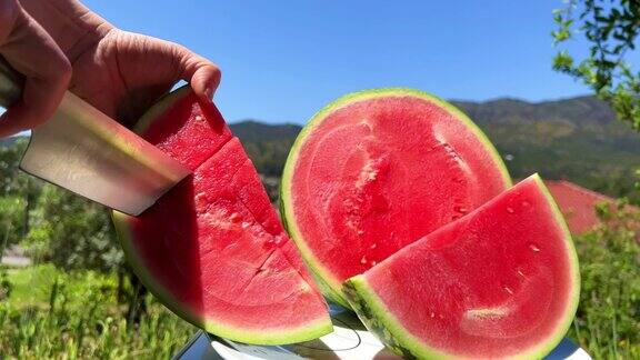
grip width for the watermelon slice located at (x=218, y=236): 0.108 m.
the watermelon slice located at (x=218, y=236) distance from viewpoint: 0.719 m.
